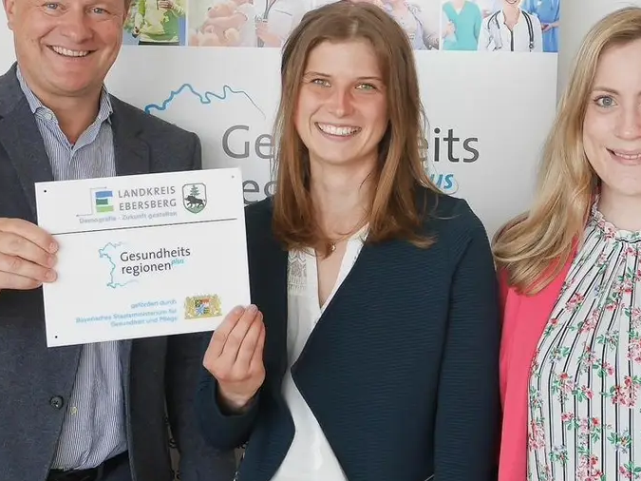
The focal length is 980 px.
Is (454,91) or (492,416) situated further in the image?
(454,91)

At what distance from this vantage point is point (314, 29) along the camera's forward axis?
2.24m

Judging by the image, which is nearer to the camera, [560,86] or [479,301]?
[479,301]

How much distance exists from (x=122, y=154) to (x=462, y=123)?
109 centimetres

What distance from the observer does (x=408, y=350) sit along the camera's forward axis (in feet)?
6.99

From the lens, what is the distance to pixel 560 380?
1950mm

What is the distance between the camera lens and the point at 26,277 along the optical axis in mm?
2028

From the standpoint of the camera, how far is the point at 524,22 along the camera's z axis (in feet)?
9.83

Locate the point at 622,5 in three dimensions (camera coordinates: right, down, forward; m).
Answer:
(1.06, -0.83, 3.30)

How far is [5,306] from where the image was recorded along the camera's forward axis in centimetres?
236

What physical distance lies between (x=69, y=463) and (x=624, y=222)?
139cm

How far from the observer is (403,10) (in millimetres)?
3047

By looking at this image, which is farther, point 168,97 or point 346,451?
point 168,97

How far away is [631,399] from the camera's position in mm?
1869

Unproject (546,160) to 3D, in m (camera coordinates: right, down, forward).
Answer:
(0.53, -0.19, 2.23)

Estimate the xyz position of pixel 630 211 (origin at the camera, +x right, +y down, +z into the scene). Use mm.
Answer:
(679, -63, 2078)

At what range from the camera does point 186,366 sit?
2585 mm

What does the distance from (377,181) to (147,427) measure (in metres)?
0.82

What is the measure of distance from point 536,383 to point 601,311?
0.66 ft

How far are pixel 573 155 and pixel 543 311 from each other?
0.36 metres

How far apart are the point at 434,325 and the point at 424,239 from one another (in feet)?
0.64
